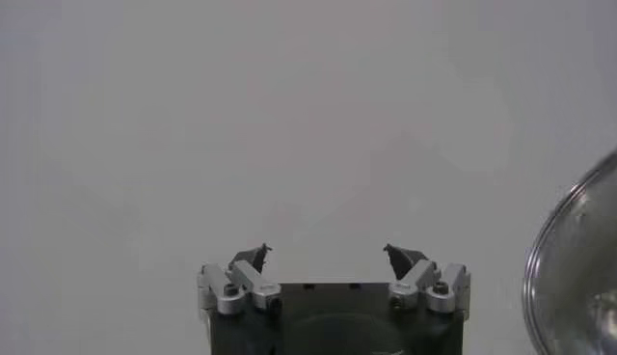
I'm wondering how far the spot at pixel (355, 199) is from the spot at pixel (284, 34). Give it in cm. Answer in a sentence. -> They're about 22.9 cm apart.
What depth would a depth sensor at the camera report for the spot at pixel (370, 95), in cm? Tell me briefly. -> 41.3 cm from the camera.
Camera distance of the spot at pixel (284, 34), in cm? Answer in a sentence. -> It's roughly 40.3 cm from the lens.
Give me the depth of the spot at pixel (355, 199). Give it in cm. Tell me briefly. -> 41.3 cm.
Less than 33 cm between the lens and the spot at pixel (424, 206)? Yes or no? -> No.
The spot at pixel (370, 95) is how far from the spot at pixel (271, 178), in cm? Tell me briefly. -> Looks like 16.9 cm.
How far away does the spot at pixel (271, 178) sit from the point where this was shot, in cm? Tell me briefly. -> 40.7 cm, roughly.
